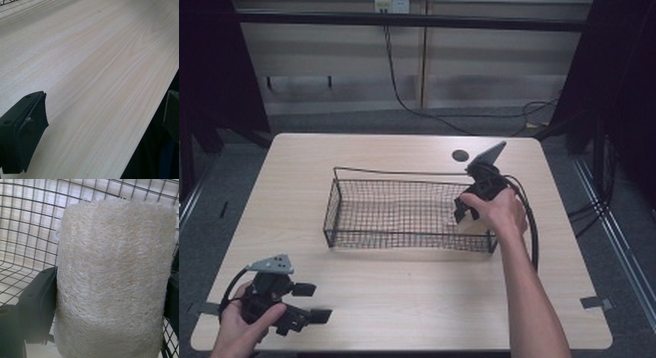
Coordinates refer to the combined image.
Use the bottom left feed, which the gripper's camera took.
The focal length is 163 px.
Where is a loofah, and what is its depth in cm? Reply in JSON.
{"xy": [113, 280], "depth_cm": 6.8}
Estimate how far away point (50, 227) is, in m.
0.179
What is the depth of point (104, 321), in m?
0.071
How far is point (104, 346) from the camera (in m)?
0.074
